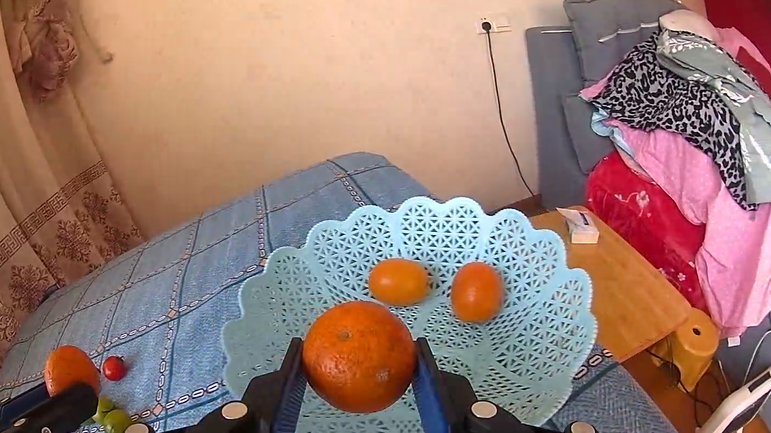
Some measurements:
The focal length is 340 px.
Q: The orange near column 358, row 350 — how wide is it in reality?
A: 1.5 in.
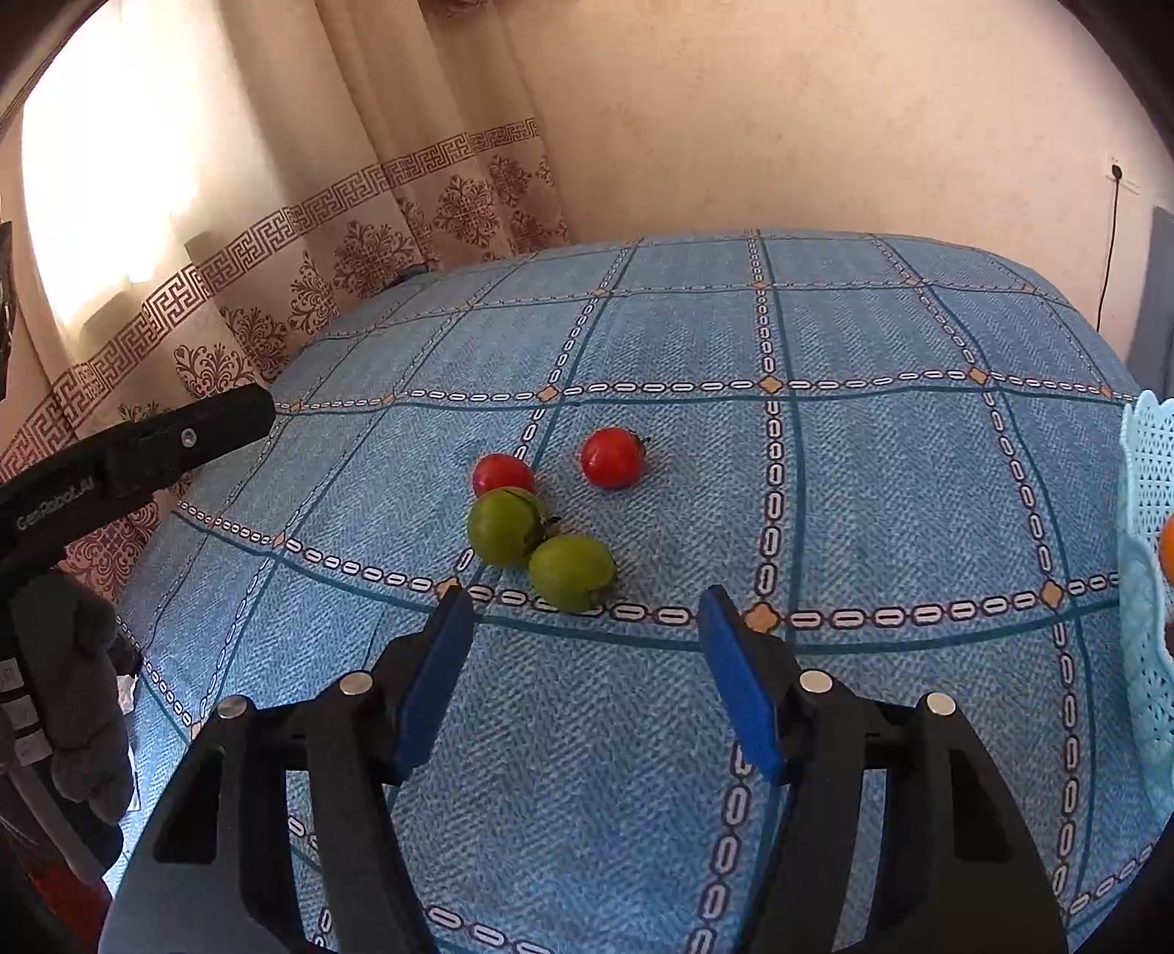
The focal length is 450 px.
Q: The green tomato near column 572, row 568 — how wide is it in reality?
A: 1.1 in.
